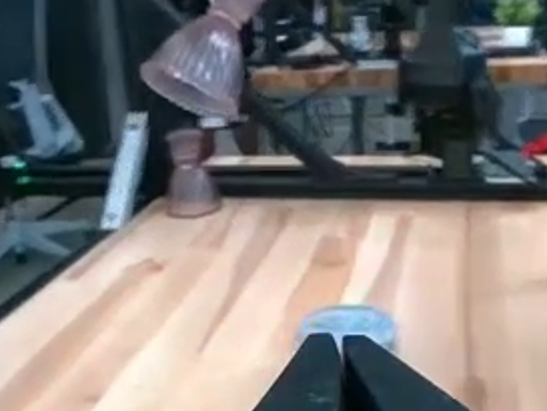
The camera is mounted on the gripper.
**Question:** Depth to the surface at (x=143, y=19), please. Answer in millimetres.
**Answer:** about 748 mm

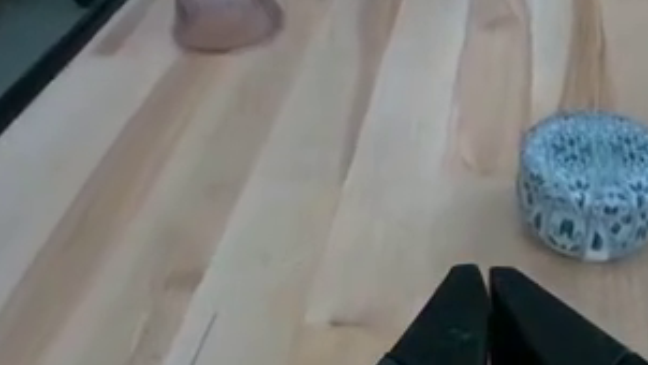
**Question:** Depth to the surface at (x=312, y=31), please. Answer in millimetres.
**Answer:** about 440 mm

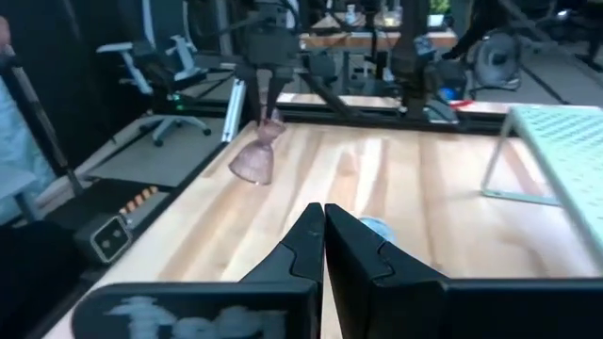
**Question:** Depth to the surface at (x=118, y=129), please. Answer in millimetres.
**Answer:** about 2431 mm

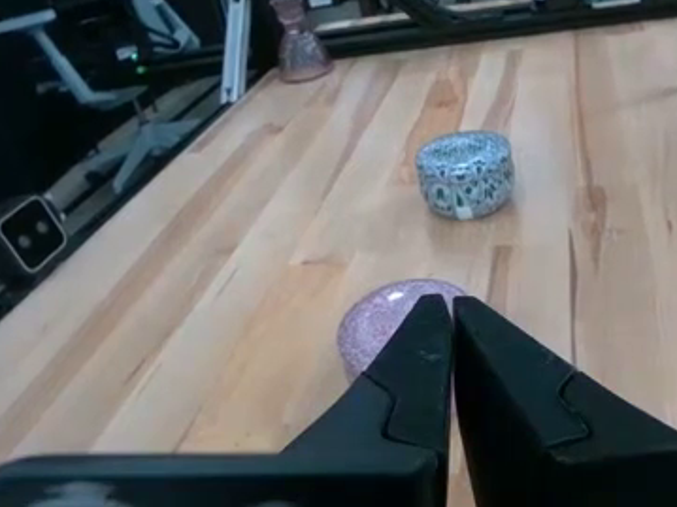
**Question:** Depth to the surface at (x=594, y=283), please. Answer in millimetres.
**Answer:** about 309 mm

